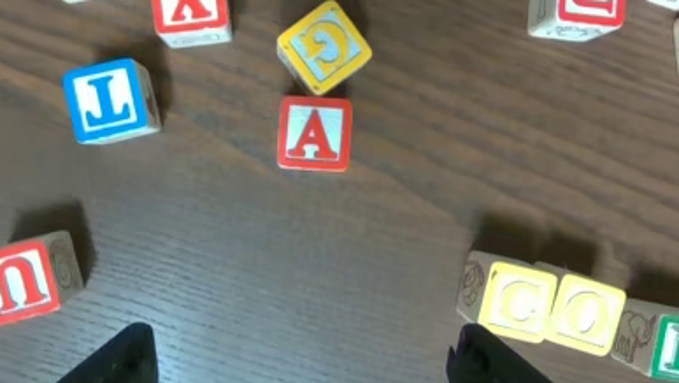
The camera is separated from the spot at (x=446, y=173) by 276 mm.
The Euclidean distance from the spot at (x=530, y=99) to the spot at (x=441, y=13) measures 60 mm.
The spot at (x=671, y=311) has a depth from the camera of 268 mm.
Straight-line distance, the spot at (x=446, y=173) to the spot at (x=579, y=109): 72 mm.
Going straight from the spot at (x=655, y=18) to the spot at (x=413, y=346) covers 198 mm.
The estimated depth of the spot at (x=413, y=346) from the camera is 279 mm.
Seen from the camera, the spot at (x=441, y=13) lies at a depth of 271 mm.
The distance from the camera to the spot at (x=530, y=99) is 278 mm.
